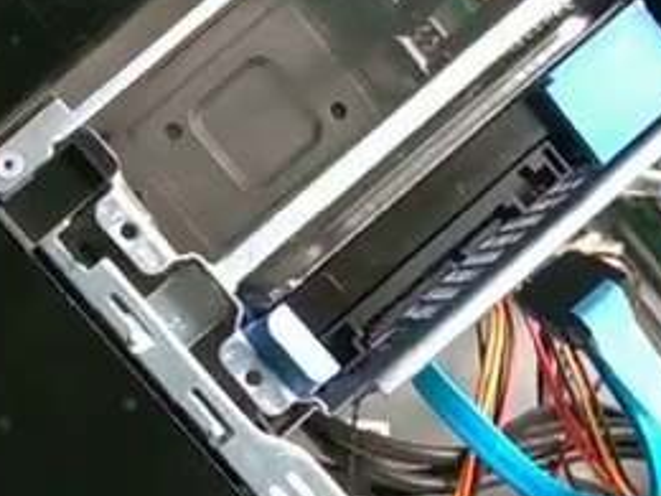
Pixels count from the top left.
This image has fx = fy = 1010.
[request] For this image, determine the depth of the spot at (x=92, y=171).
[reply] 7.0 in
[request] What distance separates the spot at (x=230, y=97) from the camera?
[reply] 13.9 in
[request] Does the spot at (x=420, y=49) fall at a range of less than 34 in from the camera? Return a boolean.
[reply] true
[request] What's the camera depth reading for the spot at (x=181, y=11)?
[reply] 7.2 in
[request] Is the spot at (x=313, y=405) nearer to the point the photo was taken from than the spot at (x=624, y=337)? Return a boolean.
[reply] false
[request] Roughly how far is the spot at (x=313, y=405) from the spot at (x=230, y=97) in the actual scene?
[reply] 6.9 in
